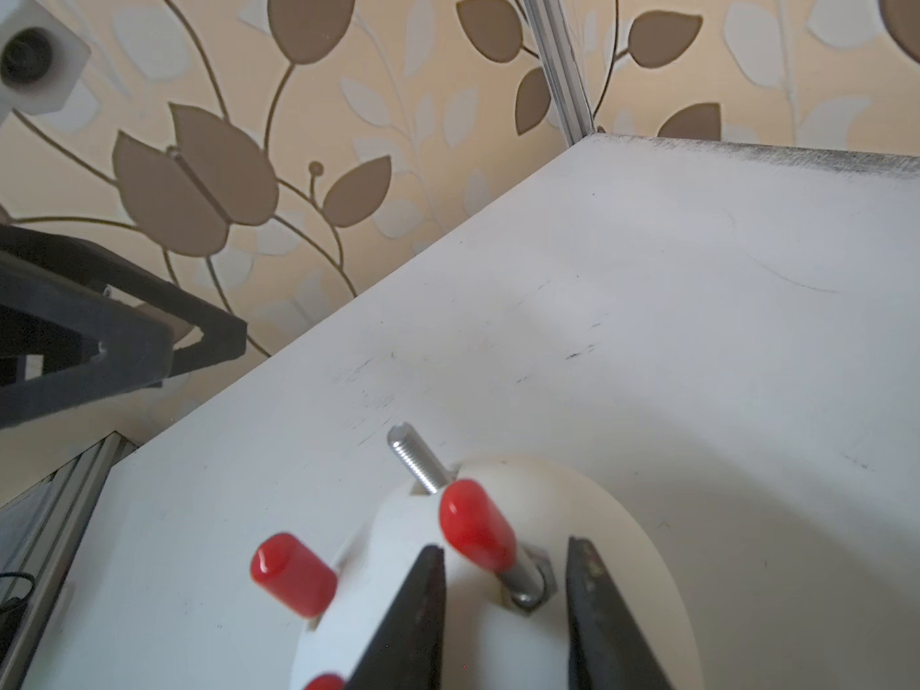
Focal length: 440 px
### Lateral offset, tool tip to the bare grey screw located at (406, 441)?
2.5cm to the left

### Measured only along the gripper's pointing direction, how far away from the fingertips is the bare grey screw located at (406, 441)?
2.8cm

